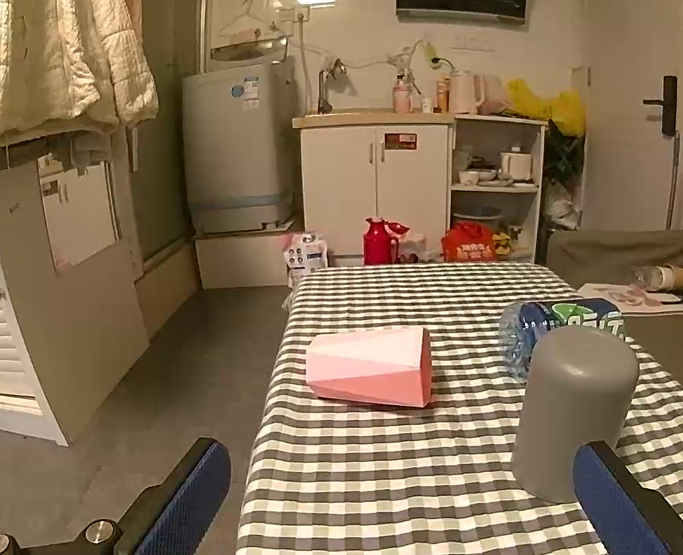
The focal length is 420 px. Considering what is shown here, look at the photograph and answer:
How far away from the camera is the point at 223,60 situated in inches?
83.47

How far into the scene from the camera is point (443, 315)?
492 millimetres

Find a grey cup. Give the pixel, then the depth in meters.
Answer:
(573, 410), 0.196 meters

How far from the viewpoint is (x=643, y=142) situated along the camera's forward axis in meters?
1.411

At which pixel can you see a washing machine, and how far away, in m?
[240, 151], 1.863 m

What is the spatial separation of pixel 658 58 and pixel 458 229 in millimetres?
1257

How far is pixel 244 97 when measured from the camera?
176.6 centimetres

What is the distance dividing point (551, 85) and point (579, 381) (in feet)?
8.010

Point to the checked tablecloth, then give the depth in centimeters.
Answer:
[417,526], 21.8 centimeters

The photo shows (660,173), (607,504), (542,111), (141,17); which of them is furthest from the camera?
(542,111)

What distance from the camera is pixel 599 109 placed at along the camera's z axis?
178.1 cm

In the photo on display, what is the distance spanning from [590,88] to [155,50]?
2201 millimetres

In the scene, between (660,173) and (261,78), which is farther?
(261,78)

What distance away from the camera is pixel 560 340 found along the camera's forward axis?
22.2 cm

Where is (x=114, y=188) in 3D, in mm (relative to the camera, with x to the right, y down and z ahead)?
(-851, -343, 1374)

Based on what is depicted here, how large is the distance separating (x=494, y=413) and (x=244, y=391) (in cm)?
105.3

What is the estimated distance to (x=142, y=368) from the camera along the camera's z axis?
139.4 centimetres

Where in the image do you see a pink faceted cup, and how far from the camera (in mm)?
(372, 369), 312 mm

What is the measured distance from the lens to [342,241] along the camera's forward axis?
2.078m

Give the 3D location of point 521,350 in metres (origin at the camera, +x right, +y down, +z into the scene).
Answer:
(0.157, 0.062, 0.337)

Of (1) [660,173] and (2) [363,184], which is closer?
(1) [660,173]
